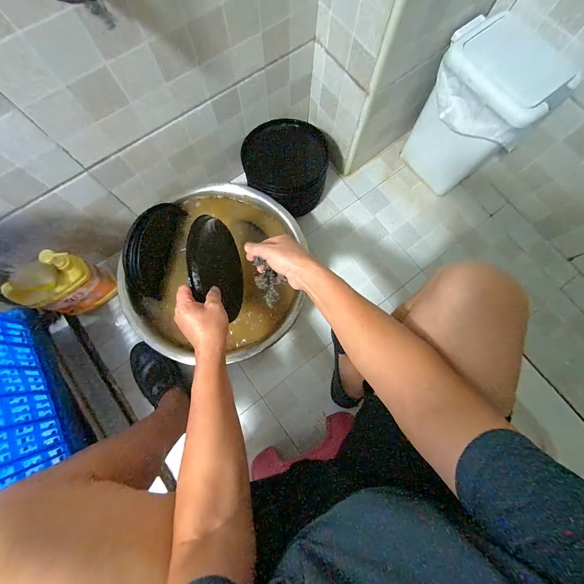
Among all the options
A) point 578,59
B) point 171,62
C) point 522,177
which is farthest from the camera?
point 522,177

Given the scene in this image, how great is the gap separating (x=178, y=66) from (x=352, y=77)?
1.236 feet

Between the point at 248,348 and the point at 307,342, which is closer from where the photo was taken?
the point at 248,348

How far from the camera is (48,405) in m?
0.553

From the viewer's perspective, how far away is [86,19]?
386 mm

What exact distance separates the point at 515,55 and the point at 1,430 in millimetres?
1273

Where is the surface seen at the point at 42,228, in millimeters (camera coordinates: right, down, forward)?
(-538, -138, 600)

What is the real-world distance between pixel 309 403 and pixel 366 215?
0.599 meters

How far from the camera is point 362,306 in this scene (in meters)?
0.401

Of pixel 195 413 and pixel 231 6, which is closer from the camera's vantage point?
pixel 195 413

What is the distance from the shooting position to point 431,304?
15.16 inches

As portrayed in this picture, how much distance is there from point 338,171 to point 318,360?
59.7 cm

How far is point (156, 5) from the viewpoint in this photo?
41.9 cm

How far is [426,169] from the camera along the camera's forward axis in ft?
2.850

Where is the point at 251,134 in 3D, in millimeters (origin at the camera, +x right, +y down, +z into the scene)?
(-108, -428, 748)

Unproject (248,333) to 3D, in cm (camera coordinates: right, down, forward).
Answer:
(-10.5, 10.1, 68.2)

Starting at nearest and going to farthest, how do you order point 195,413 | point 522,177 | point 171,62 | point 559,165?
point 195,413
point 171,62
point 559,165
point 522,177

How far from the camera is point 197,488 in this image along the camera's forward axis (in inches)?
13.47

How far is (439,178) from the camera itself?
854 mm

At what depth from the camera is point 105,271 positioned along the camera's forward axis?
740 mm

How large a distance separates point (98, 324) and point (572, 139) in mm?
1333

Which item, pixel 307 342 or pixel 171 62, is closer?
pixel 171 62

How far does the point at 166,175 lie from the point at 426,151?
2.423 feet
